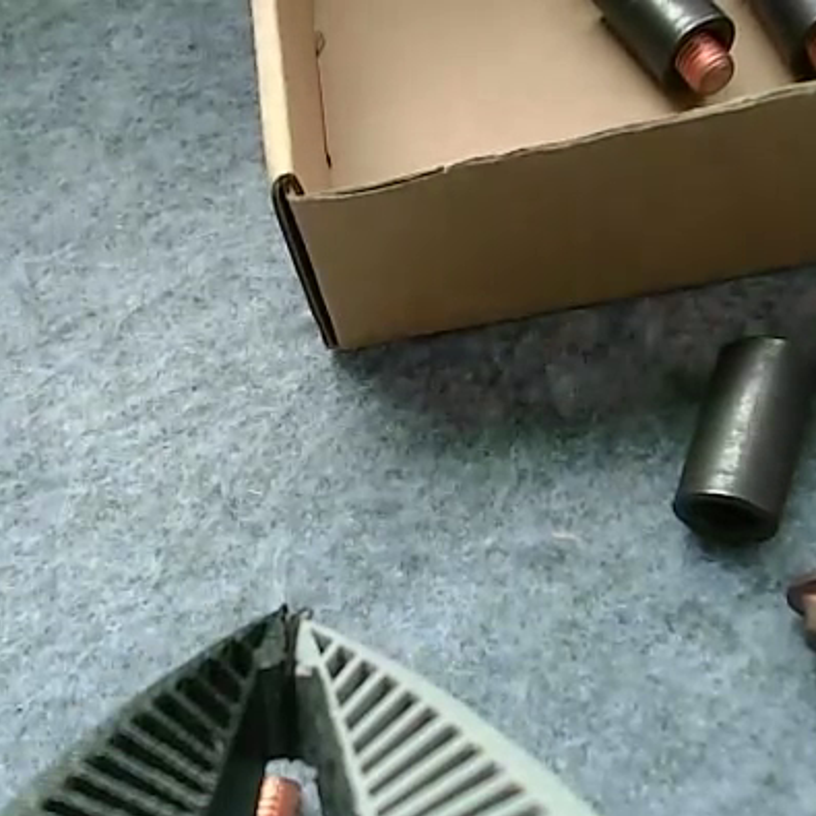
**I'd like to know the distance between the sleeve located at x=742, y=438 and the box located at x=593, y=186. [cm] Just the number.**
5.1

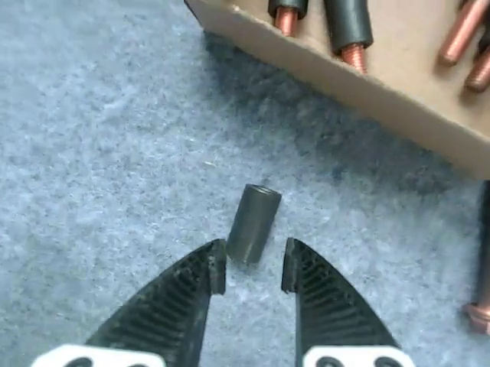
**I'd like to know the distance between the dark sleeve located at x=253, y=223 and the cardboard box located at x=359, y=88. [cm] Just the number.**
7.2

